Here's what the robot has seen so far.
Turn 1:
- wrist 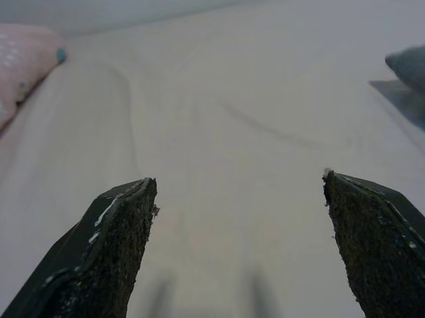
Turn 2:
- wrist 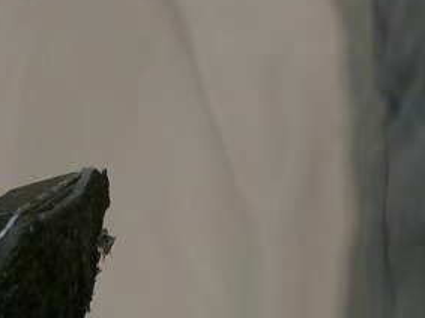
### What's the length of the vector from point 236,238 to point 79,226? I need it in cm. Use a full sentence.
Point 236,238 and point 79,226 are 22.7 centimeters apart.

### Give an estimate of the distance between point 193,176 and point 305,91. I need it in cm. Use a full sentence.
Point 193,176 and point 305,91 are 8.5 centimeters apart.

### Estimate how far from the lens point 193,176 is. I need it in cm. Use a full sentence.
The camera depth at point 193,176 is 35.9 centimeters.

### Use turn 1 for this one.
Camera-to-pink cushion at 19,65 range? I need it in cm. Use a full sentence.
As far as I can tell, the pink cushion at 19,65 is 50.2 centimeters from the camera.

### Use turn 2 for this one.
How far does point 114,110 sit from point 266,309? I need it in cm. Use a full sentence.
Going straight from point 266,309 to point 114,110 covers 19.3 centimeters.

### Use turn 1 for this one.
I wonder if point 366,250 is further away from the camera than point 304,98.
No

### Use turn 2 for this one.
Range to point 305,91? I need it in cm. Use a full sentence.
The camera depth at point 305,91 is 36.9 centimeters.

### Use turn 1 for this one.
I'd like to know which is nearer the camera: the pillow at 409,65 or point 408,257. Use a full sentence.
Of the pillow at 409,65 and point 408,257, the one in front from the camera's view is point 408,257.

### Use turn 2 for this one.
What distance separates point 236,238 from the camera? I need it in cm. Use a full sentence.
From the lens, point 236,238 is about 32.0 centimeters away.

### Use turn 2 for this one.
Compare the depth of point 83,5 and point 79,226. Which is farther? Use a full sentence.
From the camera's viewpoint, the farther of point 83,5 and point 79,226 is point 83,5.

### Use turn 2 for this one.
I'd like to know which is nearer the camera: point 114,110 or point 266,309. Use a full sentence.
Looking at point 114,110 and point 266,309, the camera sits closer to point 266,309.

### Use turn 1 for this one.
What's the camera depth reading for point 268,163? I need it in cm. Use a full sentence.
The distance between the lens and point 268,163 is 30.6 centimeters.

